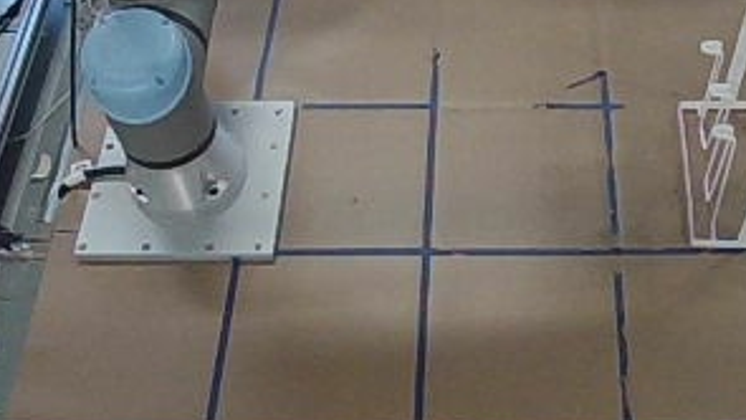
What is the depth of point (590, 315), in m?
1.133
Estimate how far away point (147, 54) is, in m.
1.029
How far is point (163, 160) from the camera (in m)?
1.114
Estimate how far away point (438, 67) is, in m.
1.338
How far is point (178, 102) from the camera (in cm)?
105.7
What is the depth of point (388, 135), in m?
1.274
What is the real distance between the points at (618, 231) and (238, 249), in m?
0.480
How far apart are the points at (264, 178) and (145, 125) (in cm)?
19.2
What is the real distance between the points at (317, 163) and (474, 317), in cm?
32.1
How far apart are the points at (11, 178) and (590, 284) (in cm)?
170.4
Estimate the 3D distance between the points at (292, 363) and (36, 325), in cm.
31.9
